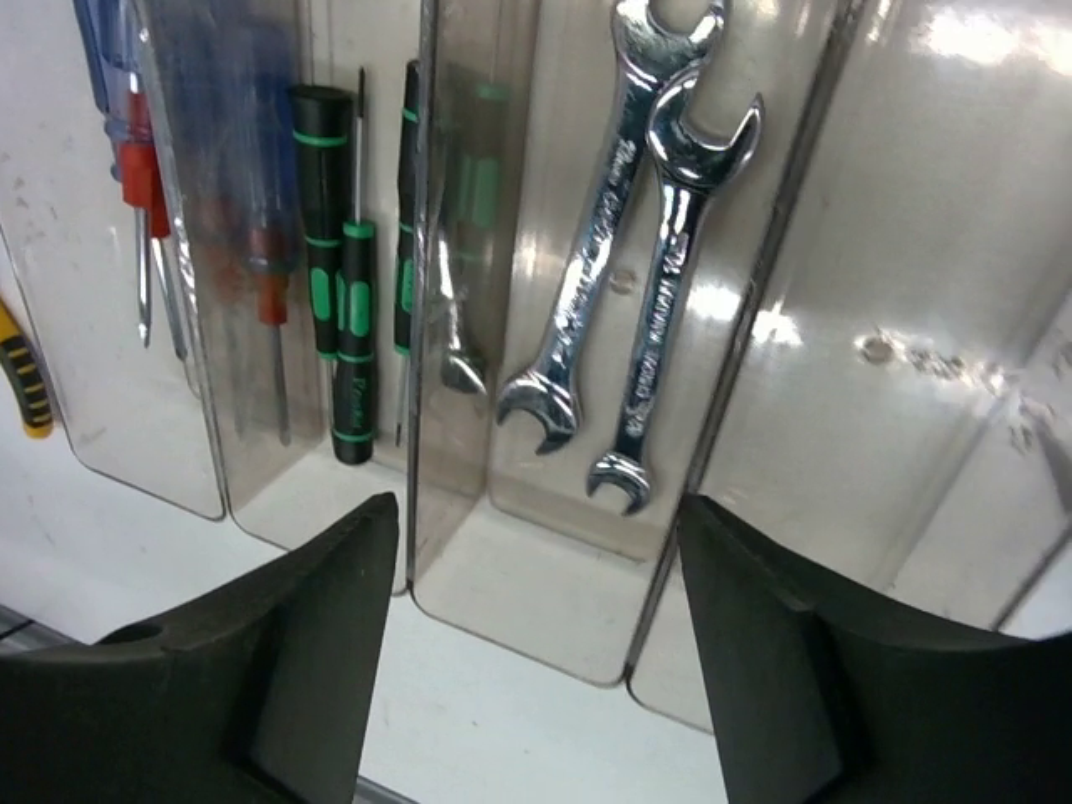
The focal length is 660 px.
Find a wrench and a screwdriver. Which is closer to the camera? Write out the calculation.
Wrench: pixel (654, 54), depth ~ 17.4 cm
Screwdriver: pixel (355, 372), depth ~ 25.2 cm
Depths: 17.4 < 25.2
Answer: wrench
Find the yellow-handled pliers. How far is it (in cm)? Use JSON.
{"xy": [17, 359], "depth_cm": 33.6}
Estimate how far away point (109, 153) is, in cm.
26.2
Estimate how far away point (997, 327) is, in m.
0.179
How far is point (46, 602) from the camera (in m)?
0.492
